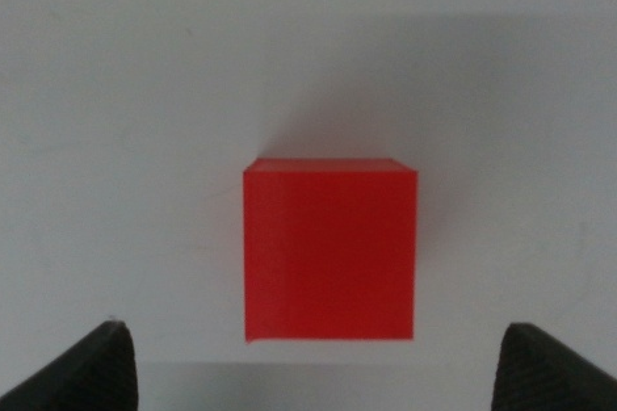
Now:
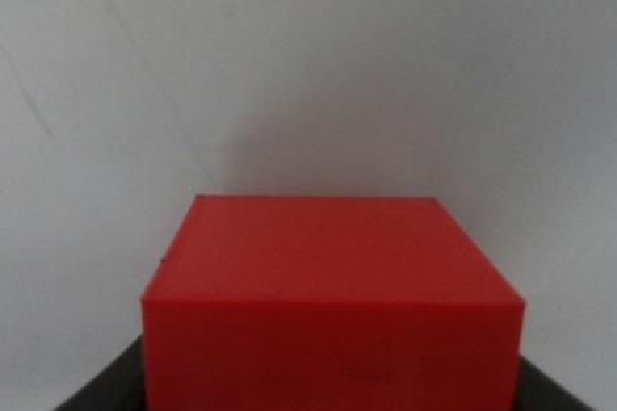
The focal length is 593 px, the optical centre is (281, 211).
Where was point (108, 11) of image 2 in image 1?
out of view
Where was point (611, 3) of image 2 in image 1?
out of view
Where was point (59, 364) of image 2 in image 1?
out of view
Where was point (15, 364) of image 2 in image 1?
out of view
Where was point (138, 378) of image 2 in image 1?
on the gripper
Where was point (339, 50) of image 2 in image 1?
out of view
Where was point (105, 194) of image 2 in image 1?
out of view
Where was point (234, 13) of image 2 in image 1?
out of view
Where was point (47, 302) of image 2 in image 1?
out of view
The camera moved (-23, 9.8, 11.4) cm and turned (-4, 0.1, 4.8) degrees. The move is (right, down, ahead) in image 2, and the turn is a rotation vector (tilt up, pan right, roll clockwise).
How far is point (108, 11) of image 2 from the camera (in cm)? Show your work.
In image 1: out of view, so can't triangulate
Estimated depth ≈ 12.3 cm
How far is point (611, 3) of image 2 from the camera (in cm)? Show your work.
In image 1: out of view, so can't triangulate
Estimated depth ≈ 12.2 cm
